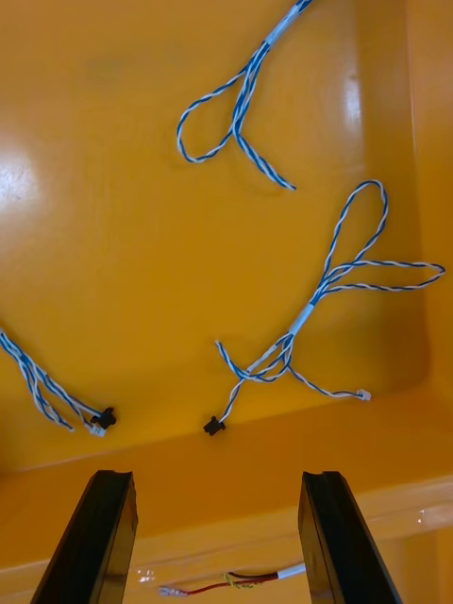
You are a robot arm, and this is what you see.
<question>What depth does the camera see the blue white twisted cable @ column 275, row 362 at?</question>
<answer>About 21.3cm.</answer>
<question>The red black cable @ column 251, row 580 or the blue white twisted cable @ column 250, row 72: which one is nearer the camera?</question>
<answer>The blue white twisted cable.</answer>
